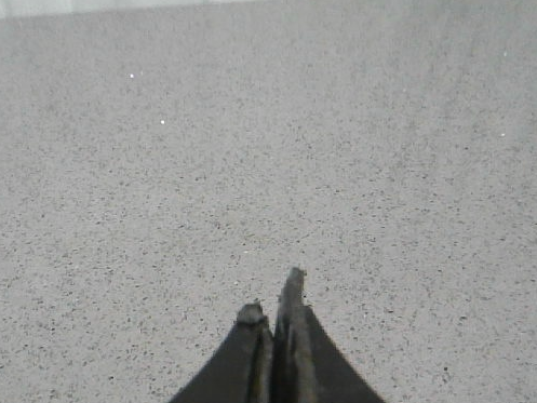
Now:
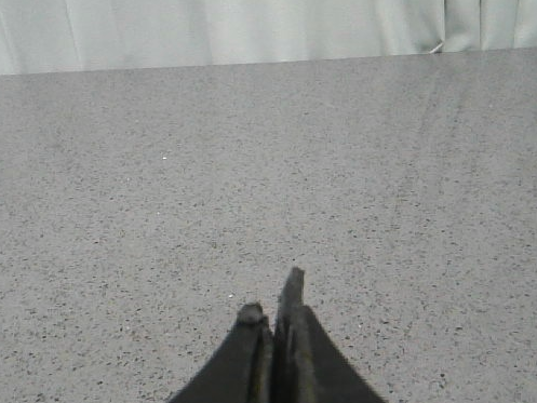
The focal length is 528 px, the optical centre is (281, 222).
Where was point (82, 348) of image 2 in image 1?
[91, 341]
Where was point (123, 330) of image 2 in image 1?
[131, 321]
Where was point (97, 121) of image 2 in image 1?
[91, 77]
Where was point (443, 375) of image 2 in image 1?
[446, 369]
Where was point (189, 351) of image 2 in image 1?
[197, 344]
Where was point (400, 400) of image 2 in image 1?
[403, 395]
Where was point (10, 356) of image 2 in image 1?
[21, 349]
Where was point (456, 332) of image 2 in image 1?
[460, 321]
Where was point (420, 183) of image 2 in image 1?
[428, 150]
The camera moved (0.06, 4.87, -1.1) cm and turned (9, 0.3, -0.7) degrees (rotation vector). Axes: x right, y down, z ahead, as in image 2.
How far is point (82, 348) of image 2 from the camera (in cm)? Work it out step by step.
In image 1: (91, 341)
Lens distortion: small
With the camera's turn undone = (91, 341) rotated by (-9, -0.3, 0.7) degrees = (76, 430)
Parallax in y = 430 − 348 = 82 px
Pixels from centre = 430 − 222 = 208 px
Depth = (focal length × move down − pixels from centre × move ahead) / parallax = (528 × 4.87 − 208 × (-1.1)) / 82 = (2571.36 − (-228.8)) / 82 = 2800.16 / 82 = 34.1 cm
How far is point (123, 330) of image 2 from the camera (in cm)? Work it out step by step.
In image 1: (131, 321)
Lens distortion: small
With the camera's turn undone = (131, 321) rotated by (-9, -0.3, 0.7) degrees = (120, 408)
Parallax in y = 408 − 330 = 78 px
Pixels from centre = 408 − 222 = 186 px
Depth = (focal length × move down − pixels from centre × move ahead) / parallax = (528 × 4.87 − 186 × (-1.1)) / 78 = (2571.36 − (-204.6)) / 78 = 2775.96 / 78 = 35.6 cm
